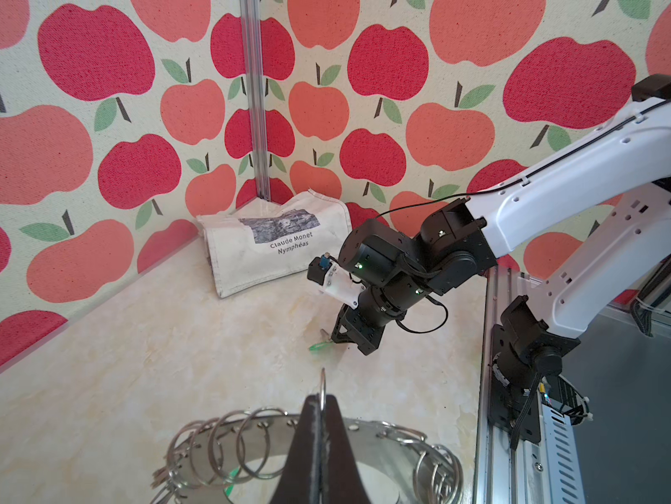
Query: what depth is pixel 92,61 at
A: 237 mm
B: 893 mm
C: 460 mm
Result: C
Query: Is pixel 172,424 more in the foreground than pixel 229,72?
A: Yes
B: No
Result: A
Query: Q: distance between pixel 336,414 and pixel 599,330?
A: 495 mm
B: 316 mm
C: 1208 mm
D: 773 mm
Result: D
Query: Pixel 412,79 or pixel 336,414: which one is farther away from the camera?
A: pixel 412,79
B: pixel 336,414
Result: A
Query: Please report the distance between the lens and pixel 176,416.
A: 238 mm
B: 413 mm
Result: B
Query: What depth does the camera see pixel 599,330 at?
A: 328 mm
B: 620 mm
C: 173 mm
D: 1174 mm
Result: B
